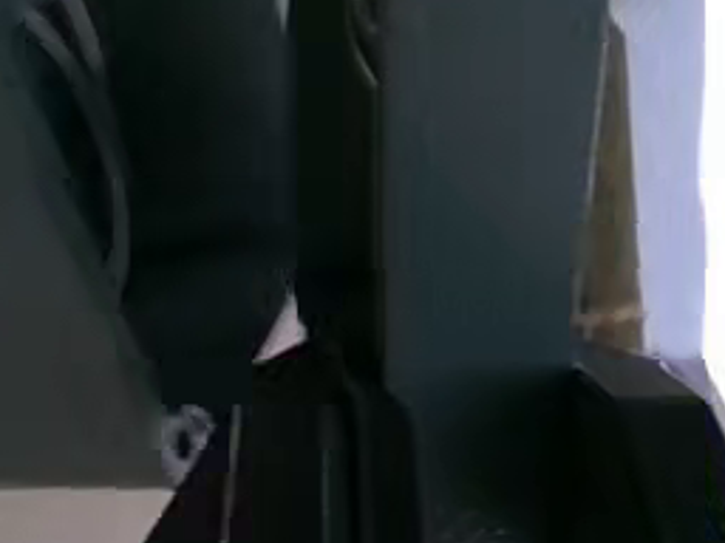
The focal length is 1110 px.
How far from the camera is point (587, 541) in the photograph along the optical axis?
0.259ft

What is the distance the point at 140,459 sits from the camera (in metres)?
0.130

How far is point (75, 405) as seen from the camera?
0.423 feet

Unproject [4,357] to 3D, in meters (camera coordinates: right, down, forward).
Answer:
(-0.042, 0.010, 0.127)

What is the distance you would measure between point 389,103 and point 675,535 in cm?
3.3

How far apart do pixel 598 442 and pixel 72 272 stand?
0.209ft

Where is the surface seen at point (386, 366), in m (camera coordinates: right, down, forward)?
(0.002, 0.007, 0.083)

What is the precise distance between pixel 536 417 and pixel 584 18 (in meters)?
0.030

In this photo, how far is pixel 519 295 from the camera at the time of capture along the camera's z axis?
0.083 m

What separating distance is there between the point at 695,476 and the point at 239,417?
3.2 centimetres

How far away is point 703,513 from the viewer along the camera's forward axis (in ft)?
0.229

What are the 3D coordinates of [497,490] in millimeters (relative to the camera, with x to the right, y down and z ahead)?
(11, 17, 88)

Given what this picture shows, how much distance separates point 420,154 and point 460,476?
26 millimetres

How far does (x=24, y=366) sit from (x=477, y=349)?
0.214 ft

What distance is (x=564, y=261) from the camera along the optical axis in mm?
83

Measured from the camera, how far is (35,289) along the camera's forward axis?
0.400 feet

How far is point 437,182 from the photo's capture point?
0.079 metres

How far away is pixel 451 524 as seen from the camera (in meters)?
0.089
